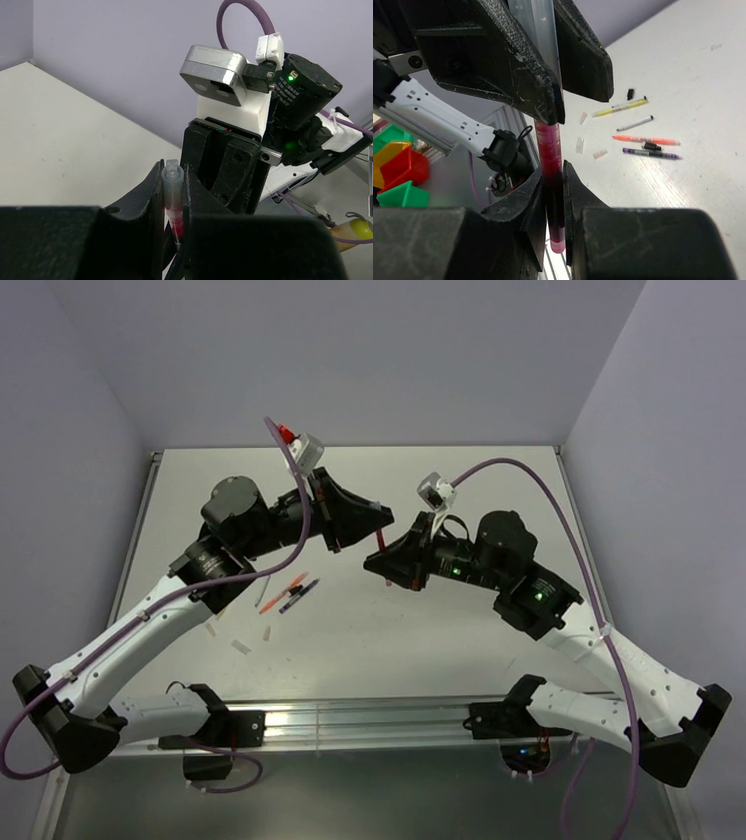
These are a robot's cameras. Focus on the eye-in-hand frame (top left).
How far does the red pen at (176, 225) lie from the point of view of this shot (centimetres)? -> Roughly 15.0 cm.
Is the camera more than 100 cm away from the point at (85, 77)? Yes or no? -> No.
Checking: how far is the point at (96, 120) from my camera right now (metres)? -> The depth is 0.721 m.
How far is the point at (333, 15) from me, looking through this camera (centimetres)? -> Approximately 50.5 cm.
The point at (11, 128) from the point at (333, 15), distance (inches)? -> Looks like 32.1 in.
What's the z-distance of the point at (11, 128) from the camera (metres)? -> Estimated at 0.573 m.
